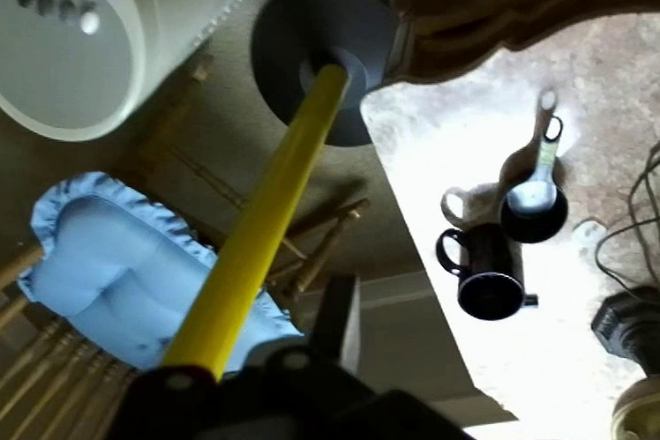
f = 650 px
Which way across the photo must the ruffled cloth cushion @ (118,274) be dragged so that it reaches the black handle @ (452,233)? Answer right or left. right
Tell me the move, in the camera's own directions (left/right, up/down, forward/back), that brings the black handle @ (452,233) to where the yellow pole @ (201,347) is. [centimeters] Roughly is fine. left by 27, down by 12, back by 14
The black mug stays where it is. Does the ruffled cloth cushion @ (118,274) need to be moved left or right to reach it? right
